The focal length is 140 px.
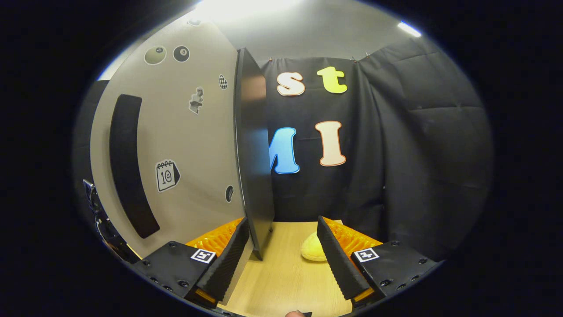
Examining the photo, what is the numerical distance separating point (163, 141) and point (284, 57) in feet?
3.819

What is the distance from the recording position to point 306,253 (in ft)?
1.379

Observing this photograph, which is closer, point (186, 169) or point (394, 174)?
point (186, 169)

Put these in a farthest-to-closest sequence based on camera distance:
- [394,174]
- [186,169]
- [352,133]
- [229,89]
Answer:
1. [352,133]
2. [394,174]
3. [229,89]
4. [186,169]

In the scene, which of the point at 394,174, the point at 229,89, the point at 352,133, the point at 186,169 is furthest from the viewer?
the point at 352,133

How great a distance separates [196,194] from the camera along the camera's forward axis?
0.617 ft

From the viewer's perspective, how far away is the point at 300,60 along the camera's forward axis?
2.622 ft

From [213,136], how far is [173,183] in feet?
0.459

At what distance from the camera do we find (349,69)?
727 millimetres

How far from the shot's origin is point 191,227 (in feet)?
0.520

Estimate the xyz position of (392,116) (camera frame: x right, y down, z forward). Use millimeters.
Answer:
(612, -284, 564)

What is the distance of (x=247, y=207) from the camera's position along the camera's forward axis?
367 mm

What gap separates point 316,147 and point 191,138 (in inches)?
28.00

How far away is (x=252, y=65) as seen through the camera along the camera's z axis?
0.413 meters

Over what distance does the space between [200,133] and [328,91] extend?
2.805 feet

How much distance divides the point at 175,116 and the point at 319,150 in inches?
29.72

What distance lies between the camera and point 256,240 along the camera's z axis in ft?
1.304

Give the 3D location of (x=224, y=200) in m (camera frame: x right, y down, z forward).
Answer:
(-0.126, 0.095, 0.273)

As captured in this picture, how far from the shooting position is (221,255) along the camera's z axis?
6.7cm

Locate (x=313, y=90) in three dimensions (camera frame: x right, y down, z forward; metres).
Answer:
(0.205, -0.533, 0.790)

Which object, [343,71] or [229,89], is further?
[343,71]

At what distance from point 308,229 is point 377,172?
55.5 centimetres

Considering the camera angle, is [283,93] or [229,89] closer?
[229,89]
